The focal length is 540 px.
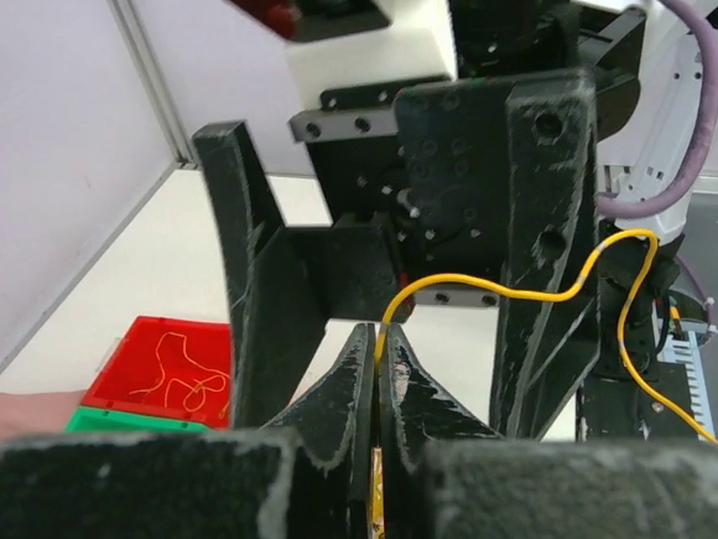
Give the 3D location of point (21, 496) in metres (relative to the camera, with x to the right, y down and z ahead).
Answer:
(-0.020, 0.013, 0.032)

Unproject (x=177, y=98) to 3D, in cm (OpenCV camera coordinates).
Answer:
(-32.5, -30.7, 97.2)

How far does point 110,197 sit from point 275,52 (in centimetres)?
36.0

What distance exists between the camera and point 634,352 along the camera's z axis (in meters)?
0.586

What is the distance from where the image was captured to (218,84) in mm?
929

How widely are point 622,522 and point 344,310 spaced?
0.202m

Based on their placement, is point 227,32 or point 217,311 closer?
point 217,311

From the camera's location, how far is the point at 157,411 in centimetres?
54.2

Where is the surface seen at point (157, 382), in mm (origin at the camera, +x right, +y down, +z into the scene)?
(-233, 131, 634)

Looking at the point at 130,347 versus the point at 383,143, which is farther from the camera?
the point at 130,347

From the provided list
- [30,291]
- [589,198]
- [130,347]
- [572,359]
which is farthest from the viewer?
[30,291]

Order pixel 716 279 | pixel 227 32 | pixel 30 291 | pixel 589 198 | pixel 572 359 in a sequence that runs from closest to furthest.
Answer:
pixel 589 198 → pixel 572 359 → pixel 716 279 → pixel 30 291 → pixel 227 32

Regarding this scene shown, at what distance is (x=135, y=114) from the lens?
0.931 m

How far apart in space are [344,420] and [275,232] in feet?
0.438

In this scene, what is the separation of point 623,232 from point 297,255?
0.382 m

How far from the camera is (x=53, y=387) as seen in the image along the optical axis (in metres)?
0.679

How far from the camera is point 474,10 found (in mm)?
211

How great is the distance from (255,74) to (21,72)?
0.331 m

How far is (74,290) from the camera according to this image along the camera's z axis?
80.0cm

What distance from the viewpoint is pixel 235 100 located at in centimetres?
95.0

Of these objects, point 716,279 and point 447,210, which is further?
point 716,279

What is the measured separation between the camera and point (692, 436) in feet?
1.696

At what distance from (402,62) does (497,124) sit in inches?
1.48
